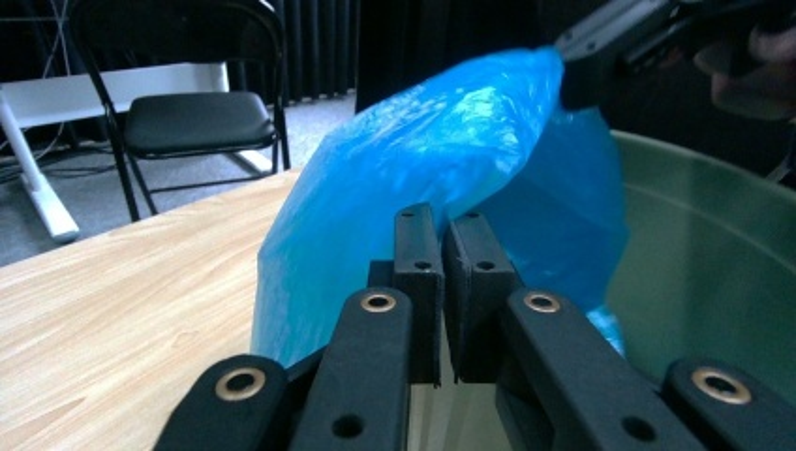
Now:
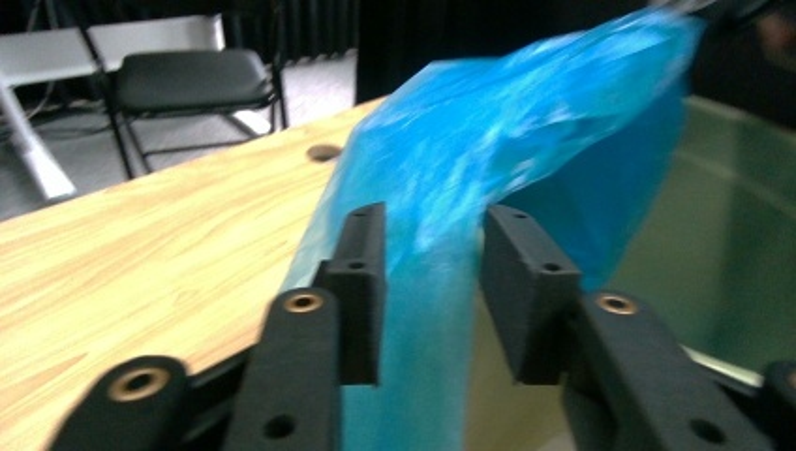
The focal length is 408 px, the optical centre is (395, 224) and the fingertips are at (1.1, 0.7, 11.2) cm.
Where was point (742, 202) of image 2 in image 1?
[698, 230]
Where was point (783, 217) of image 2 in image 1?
[743, 250]
